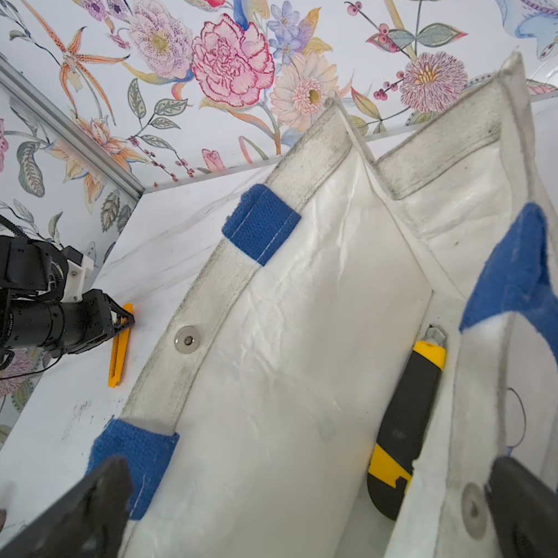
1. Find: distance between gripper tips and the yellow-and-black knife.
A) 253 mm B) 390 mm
A)
